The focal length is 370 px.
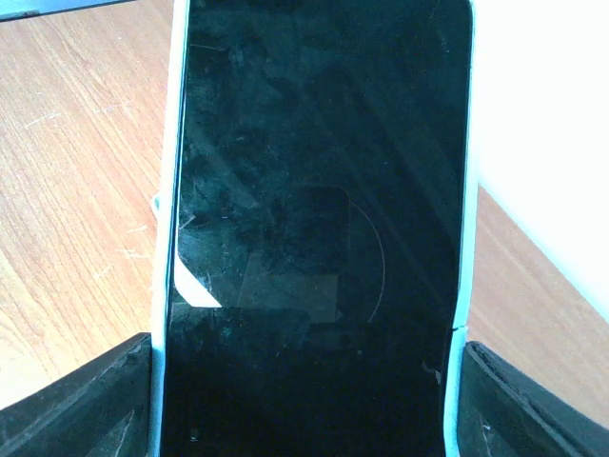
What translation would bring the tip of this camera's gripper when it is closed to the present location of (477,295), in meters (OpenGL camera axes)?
(0.209, -0.051, -0.354)

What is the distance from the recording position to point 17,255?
0.345 m

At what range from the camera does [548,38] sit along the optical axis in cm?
40.4

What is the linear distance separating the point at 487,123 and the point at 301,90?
1.614 ft

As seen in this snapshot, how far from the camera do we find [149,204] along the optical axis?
0.402 meters

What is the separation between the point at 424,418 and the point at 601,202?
47.9 centimetres

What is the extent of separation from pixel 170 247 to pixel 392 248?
0.174ft

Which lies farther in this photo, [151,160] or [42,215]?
[151,160]

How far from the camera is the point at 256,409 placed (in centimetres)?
8.7

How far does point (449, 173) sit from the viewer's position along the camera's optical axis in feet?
0.311

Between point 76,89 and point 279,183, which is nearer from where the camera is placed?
point 279,183

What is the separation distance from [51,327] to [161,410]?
31.0cm

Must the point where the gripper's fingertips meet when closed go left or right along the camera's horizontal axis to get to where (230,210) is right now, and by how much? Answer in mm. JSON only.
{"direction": "left", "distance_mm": 19}

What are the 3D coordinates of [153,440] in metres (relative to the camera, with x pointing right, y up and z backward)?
(-0.035, -0.050, -0.085)

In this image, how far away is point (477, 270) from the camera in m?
0.466

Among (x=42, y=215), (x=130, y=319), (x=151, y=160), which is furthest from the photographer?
(x=151, y=160)

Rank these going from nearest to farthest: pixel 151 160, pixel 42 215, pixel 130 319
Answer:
1. pixel 130 319
2. pixel 42 215
3. pixel 151 160

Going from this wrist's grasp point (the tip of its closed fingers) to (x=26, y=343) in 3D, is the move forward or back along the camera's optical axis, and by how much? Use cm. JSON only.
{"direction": "forward", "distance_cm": 22.0}

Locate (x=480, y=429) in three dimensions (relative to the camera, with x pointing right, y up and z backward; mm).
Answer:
(40, -47, -85)

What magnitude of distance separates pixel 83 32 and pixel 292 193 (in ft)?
1.818

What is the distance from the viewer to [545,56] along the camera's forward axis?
0.413 metres

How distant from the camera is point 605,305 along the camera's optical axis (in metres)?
0.483

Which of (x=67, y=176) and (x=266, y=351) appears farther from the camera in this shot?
(x=67, y=176)

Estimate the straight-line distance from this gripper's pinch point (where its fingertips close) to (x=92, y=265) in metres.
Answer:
0.334

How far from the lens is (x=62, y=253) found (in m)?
0.356

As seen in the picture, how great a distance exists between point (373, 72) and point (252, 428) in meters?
0.091

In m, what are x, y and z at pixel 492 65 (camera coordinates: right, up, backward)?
(0.236, 0.202, -0.462)
